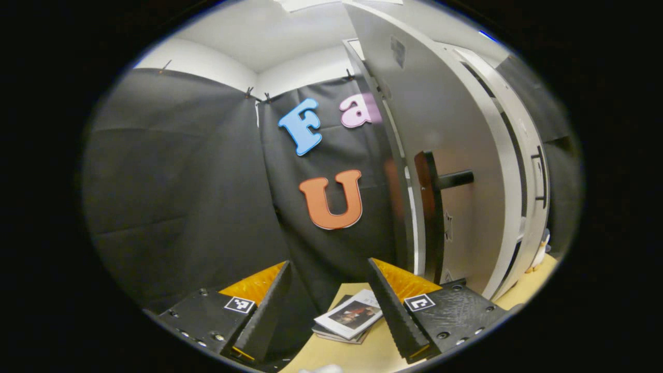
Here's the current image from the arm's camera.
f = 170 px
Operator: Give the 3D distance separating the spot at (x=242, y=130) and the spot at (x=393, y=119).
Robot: Approximately 73.8 centimeters.
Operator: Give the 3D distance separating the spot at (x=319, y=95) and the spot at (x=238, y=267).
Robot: Approximately 108.5 centimeters.
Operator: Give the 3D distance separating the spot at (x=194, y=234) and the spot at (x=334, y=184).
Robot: Approximately 70.1 centimeters.
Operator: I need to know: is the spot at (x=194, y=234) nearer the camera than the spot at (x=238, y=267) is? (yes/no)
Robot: yes
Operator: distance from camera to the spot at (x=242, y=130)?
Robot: Depth: 70.8 centimeters.
